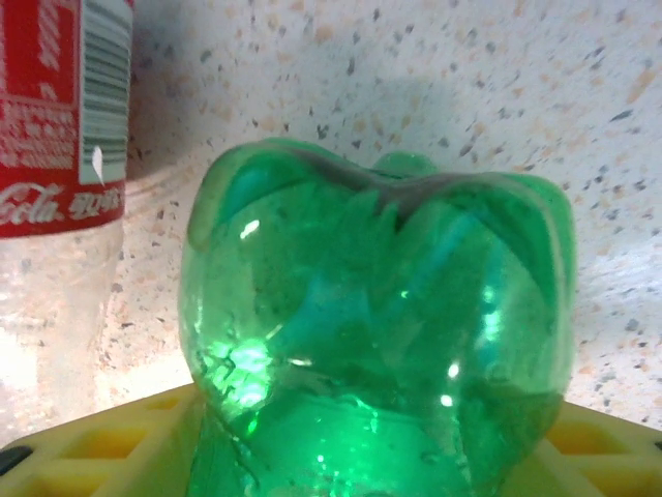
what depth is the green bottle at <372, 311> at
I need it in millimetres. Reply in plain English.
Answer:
Approximately 62 mm.
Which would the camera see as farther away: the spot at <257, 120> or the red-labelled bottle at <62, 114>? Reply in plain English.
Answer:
The spot at <257, 120> sits farther back.
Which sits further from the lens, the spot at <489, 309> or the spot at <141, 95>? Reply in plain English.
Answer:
The spot at <141, 95> is further.
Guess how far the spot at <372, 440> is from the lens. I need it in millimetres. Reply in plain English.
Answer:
62 mm.
